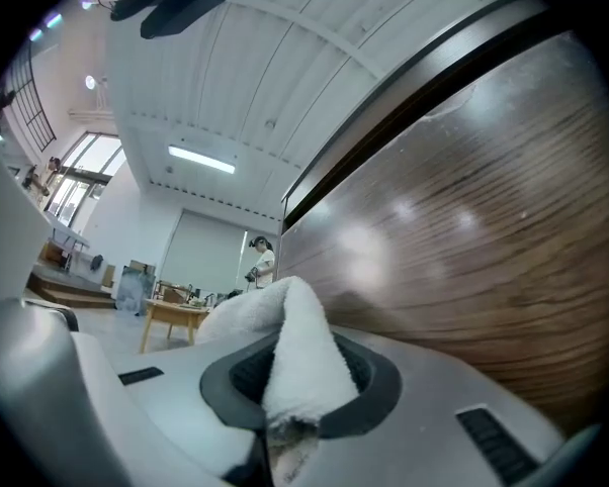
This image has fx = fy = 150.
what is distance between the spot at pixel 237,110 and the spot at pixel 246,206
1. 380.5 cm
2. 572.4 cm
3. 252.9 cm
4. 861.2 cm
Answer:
3
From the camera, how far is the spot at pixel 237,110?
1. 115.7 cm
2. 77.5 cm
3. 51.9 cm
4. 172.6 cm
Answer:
4
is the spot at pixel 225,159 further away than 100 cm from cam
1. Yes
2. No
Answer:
1
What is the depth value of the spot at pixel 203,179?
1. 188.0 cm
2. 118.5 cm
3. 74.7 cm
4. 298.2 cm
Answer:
4
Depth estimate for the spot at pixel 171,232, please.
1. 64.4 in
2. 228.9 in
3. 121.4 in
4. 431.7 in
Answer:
3
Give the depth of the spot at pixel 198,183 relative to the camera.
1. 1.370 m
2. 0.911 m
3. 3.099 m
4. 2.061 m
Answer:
3
